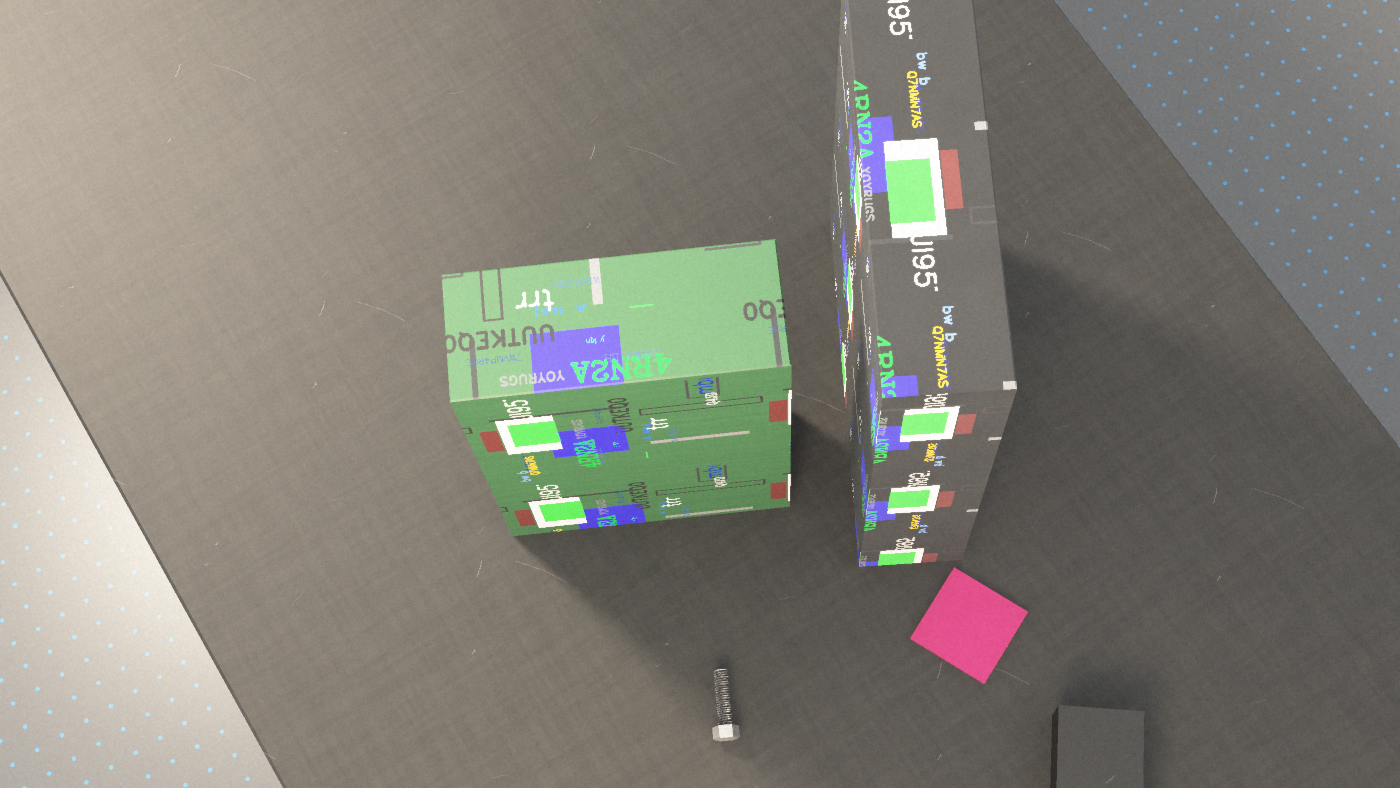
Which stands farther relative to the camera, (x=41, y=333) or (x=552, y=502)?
(x=41, y=333)

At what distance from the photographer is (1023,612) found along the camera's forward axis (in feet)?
3.809

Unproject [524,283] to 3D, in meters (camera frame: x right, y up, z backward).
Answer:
(-0.081, 0.051, -0.980)

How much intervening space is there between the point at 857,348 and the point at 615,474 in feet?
0.471

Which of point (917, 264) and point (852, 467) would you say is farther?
point (852, 467)

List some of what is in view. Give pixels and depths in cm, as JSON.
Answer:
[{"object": "tile", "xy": [969, 625], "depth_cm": 116.0}]

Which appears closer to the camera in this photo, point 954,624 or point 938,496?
point 938,496

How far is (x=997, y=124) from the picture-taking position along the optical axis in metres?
1.258

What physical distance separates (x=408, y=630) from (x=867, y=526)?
0.873ft

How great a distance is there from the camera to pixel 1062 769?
1.107 m

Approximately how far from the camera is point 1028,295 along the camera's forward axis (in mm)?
1223

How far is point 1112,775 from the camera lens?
1.105m

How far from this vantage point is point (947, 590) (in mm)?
1167

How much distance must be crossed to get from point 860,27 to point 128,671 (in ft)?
3.712

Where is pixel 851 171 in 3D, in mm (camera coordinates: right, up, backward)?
(72, 105, -1006)

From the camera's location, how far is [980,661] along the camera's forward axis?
115.3 cm

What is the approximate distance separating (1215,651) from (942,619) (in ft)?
0.485

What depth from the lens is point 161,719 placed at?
72.07 inches
